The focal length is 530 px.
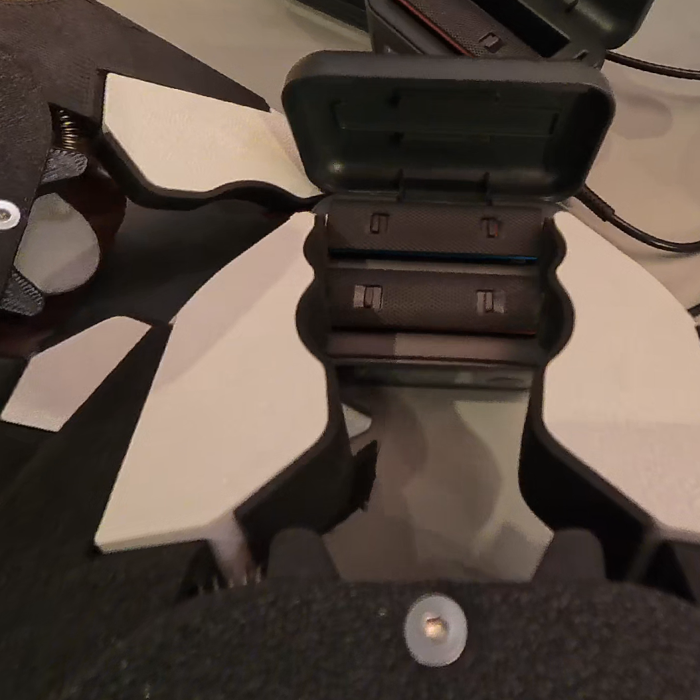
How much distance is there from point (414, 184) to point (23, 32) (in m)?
0.095

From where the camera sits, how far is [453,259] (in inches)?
5.34

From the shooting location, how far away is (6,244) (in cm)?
11.5

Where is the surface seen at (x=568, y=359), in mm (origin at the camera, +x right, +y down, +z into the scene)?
(35, 1, 81)

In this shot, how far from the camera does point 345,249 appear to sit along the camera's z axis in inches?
5.44

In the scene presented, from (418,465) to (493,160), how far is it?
0.322ft

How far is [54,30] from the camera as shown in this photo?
0.392 feet

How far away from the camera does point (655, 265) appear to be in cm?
17.7

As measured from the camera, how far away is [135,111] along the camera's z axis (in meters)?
0.128

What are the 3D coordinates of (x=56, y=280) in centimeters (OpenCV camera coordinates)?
(-6.8, -1.9, 14.0)

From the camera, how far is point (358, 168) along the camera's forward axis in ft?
0.475

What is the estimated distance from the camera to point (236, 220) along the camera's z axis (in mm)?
206

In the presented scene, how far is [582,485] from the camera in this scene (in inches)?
2.64

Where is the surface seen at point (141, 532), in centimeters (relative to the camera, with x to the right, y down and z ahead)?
(-2.3, 1.9, 7.1)

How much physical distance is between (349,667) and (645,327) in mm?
66

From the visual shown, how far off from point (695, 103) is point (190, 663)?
0.788 feet
